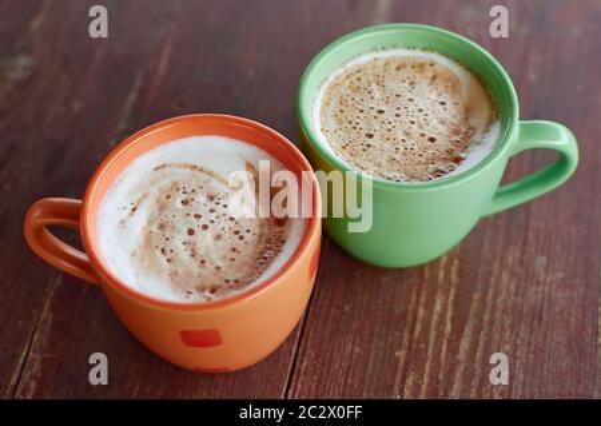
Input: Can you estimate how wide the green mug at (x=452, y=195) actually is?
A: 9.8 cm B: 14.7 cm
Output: A
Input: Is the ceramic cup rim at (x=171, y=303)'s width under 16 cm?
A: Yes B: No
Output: A
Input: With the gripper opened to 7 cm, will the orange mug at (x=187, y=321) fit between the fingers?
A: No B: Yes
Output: A
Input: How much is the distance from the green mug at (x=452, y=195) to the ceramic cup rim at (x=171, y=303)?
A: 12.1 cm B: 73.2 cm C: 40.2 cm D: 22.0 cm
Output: A
